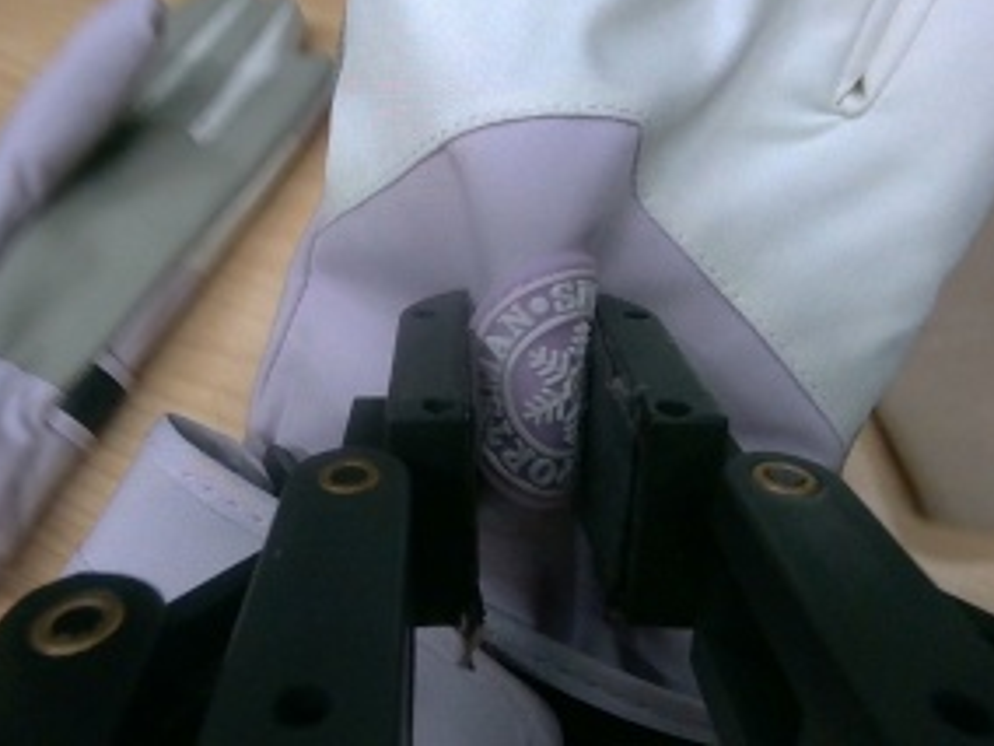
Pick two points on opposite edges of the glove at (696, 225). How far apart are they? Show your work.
Real span ≈ 9.3 cm
Endpoints: (346, 54), (912, 331)
Span in the image = sqrt((912 - 346)^2 + (331 - 54)^2) = 630 px
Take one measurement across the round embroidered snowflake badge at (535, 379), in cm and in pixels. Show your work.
Real span ≈ 2.8 cm
Endpoints: (535, 281), (535, 502)
Span in the image = 502 - 281 = 221 px
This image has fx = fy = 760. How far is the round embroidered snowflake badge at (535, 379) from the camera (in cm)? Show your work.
Distance = focal length * real span / span in the image = 760 * 2.8 / 221 = 9.6 cm
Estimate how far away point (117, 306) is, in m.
0.226
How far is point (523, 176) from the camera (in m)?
0.092
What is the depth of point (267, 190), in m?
0.264
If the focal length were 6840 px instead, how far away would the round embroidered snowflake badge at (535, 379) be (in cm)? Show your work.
Distance = focal length * real span / span in the image = 6840 * 2.8 / 221 = 86.7 cm
